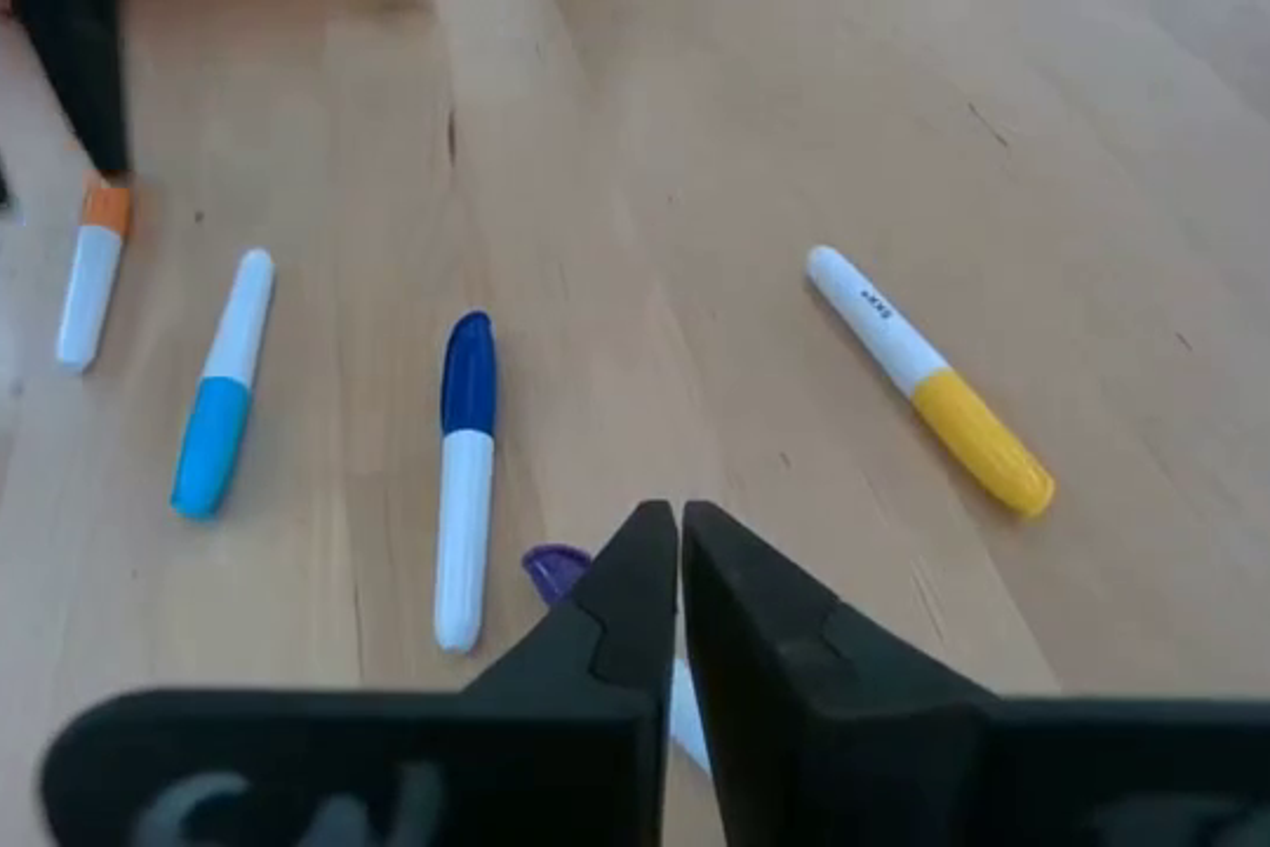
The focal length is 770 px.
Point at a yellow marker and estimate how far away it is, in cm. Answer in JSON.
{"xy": [972, 431], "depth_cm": 17.3}
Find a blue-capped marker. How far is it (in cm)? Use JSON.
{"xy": [224, 391], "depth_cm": 20.0}
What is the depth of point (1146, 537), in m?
0.17
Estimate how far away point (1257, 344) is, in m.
0.19
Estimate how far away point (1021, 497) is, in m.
0.17
